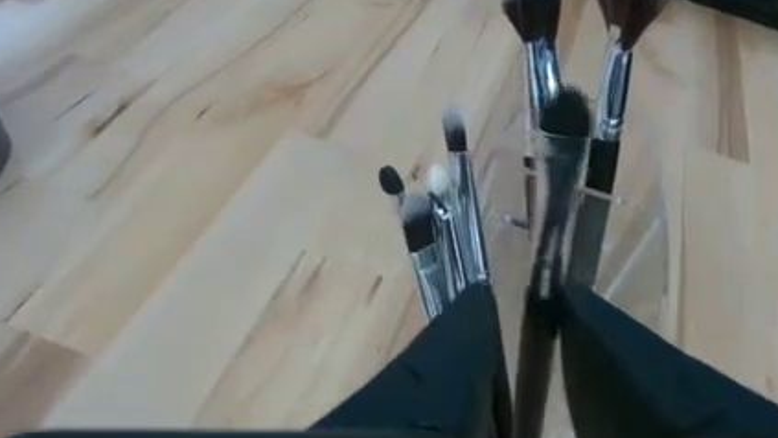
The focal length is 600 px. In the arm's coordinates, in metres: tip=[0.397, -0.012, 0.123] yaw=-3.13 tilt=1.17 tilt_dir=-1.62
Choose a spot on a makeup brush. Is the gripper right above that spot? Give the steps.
Makeup brush: at (468, 219)
Spot straight below the gripper: (529, 314)
Offset right in the picture ~ -0.010 m
Offset up in the picture ~ 0.037 m
Picture right, in the arm's axes = (cos(yaw), sin(yaw)) = (cos(-3.13), sin(-3.13)) = (-1.000, -0.012)
Picture up, in the arm's axes = (-sin(yaw), cos(yaw)) = (0.012, -1.000)
Move = offset right * picture right + offset up * picture up = -0.010 * (-1.000, -0.012) + 0.037 * (0.012, -1.000) = (0.010, -0.037) m
Target = tip + move = (0.397, -0.012) + (0.010, -0.037) = (0.407, -0.049) m
Length of the move = sqrt(0.010**2 + (-0.037)**2) = 0.038 m
Lined up (within 0.02 m)? 0.038 >= 0.02, so no
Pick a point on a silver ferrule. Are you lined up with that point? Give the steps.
Silver ferrule: at (615, 74)
Spot straight below the gripper: (529, 314)
Offset right in the picture ~ 0.052 m
Offset up in the picture ~ 0.147 m
Picture right, in the arm's axes = (cos(yaw), sin(yaw)) = (cos(-3.13), sin(-3.13)) = (-1.000, -0.012)
Picture up, in the arm's axes = (-sin(yaw), cos(yaw)) = (0.012, -1.000)
Move = offset right * picture right + offset up * picture up = 0.052 * (-1.000, -0.012) + 0.147 * (0.012, -1.000) = (-0.050, -0.148) m
Target = tip + move = (0.397, -0.012) + (-0.050, -0.148) = (0.347, -0.160) m
Length of the move = sqrt((-0.050)**2 + (-0.148)**2) = 0.156 m
Lined up (within 0.02 m)? 0.156 >= 0.02, so no
